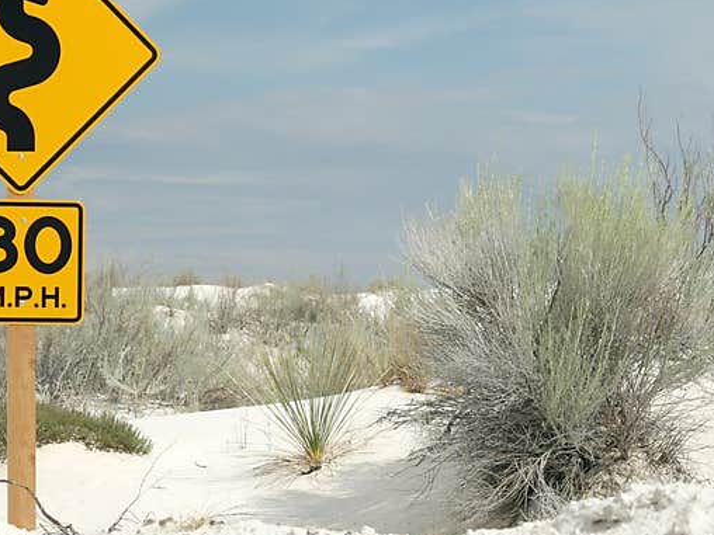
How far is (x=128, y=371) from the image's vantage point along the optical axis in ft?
55.2

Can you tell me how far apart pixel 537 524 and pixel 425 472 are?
5.56 m

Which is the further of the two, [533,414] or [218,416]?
[218,416]

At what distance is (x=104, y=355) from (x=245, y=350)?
3.09 meters

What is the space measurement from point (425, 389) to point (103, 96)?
680cm

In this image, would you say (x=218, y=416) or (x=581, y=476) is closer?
(x=581, y=476)

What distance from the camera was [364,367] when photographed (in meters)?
14.6

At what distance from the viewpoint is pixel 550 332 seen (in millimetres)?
8683

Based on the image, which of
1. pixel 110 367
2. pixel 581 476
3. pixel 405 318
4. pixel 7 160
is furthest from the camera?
pixel 110 367

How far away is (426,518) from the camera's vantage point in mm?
9696

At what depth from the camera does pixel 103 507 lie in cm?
1049

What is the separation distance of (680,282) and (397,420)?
10.3 ft

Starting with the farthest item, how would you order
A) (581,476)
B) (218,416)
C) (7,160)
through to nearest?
(218,416)
(581,476)
(7,160)

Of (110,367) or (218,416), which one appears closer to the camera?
(218,416)

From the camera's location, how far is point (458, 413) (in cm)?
907

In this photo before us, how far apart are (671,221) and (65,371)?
9330 millimetres

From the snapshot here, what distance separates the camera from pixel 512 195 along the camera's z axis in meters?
9.90

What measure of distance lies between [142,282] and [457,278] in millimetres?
9648

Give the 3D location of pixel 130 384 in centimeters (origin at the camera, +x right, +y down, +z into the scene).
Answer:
(-320, 165, 1657)

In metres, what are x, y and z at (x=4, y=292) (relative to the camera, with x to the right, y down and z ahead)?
(-2.00, 0.14, 6.62)

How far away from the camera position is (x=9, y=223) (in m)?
6.62

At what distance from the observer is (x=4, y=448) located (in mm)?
11373

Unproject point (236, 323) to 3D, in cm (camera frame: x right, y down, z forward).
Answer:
(-252, 118, 2480)
